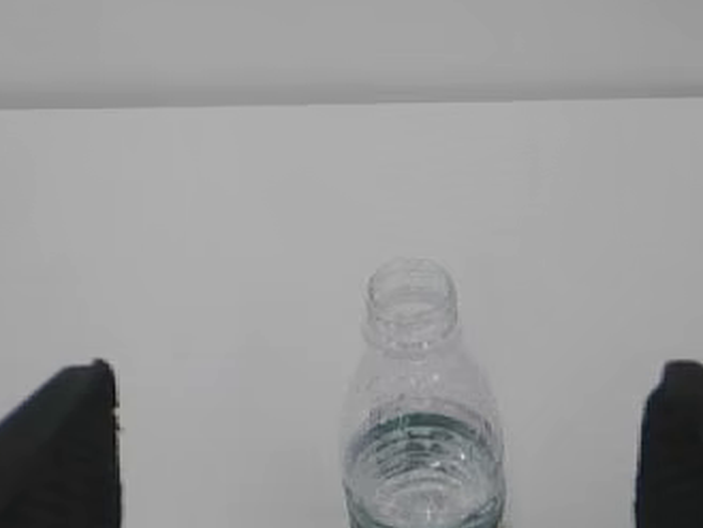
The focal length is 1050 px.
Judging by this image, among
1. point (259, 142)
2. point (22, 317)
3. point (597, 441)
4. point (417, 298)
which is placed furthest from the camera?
point (259, 142)

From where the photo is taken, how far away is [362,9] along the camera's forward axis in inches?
28.35

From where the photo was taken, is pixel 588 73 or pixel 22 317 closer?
pixel 22 317

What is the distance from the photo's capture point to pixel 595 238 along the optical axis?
0.617 metres

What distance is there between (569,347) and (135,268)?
0.856 feet

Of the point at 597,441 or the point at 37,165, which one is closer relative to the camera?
the point at 597,441

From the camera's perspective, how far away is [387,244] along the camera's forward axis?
0.630 m

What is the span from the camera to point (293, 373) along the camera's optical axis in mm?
558

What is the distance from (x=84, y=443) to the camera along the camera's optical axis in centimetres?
10.8

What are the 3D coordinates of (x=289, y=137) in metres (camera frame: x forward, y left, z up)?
(0.728, 0.043, 0.088)

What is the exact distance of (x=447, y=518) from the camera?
37.1cm

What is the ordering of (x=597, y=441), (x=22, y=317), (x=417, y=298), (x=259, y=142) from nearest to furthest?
(x=417, y=298)
(x=597, y=441)
(x=22, y=317)
(x=259, y=142)

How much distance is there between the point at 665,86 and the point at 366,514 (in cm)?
47.1

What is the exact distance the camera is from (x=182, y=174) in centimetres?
70.5

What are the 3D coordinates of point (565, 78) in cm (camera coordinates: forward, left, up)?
(74.0, -15.3, 13.3)

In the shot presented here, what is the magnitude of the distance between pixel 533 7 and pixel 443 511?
0.433 meters

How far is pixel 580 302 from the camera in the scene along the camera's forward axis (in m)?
0.578

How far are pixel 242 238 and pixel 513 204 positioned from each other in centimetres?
17.0

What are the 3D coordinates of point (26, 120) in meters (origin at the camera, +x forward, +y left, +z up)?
(0.775, 0.239, 0.106)

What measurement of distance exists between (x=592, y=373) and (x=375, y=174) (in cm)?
21.6

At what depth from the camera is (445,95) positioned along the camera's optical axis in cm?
76.1

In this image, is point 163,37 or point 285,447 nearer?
point 285,447

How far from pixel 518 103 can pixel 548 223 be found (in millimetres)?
137
